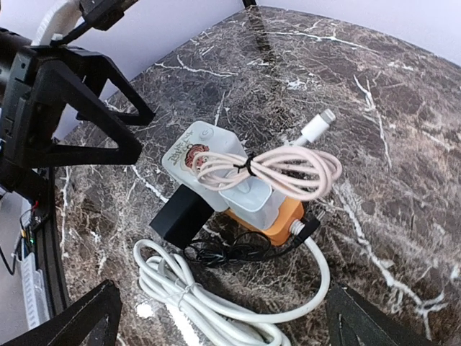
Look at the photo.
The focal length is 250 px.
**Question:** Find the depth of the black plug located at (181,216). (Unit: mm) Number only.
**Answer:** 201

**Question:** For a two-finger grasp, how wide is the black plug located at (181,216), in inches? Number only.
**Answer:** 1.9

